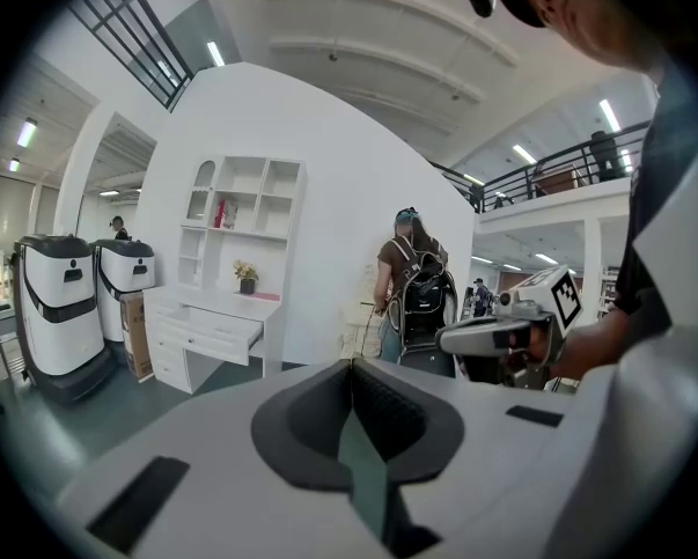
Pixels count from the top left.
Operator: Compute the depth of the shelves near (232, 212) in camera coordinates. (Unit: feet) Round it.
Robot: 4 feet
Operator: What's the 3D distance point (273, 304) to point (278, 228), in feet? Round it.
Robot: 2 feet
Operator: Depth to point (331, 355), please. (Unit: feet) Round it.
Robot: 5 feet
